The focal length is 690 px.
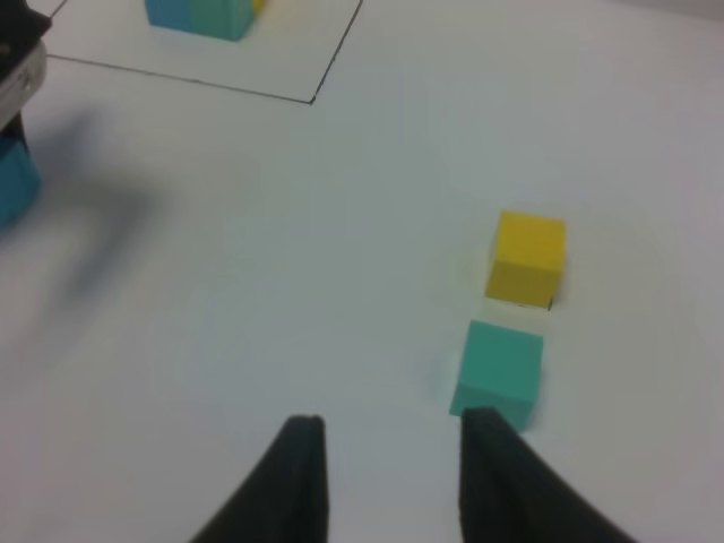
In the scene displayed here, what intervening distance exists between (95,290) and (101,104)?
179 millimetres

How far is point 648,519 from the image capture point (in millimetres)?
353

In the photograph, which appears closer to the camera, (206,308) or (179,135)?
(206,308)

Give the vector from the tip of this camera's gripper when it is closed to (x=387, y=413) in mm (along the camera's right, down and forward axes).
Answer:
(10, 48, 262)

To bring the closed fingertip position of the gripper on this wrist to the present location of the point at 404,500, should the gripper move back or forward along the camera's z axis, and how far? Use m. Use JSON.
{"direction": "forward", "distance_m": 0.233}

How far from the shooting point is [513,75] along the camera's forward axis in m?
0.58

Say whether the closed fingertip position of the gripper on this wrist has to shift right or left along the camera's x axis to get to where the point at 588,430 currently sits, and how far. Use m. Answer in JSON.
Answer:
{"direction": "right", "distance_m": 0.121}

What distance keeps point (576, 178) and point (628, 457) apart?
0.701 feet

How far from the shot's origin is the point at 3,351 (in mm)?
397

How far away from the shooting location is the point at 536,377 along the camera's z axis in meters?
0.36

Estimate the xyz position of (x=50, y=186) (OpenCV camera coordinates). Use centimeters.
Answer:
(-21.6, -5.9, 47.7)

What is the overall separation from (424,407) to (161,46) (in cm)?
38.5

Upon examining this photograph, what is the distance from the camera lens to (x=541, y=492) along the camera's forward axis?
88 mm

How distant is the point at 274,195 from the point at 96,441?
0.20 m

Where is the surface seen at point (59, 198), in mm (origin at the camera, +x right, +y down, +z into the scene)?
(-207, -50, 471)

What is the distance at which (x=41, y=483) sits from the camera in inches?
13.80

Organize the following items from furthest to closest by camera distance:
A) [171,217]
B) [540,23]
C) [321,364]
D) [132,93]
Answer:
1. [540,23]
2. [132,93]
3. [171,217]
4. [321,364]

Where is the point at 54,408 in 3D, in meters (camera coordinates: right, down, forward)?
(-0.167, 0.074, 0.376)

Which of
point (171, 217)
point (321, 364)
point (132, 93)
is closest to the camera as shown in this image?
point (321, 364)

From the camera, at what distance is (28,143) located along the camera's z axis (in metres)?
0.50

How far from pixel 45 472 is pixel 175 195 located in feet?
0.66

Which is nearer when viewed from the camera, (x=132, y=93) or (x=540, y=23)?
(x=132, y=93)

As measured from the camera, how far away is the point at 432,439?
37.4 centimetres

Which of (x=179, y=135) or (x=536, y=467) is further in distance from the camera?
(x=179, y=135)

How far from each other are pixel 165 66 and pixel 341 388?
12.87 inches

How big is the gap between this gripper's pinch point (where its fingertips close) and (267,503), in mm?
36

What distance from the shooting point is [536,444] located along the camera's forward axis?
0.38 metres
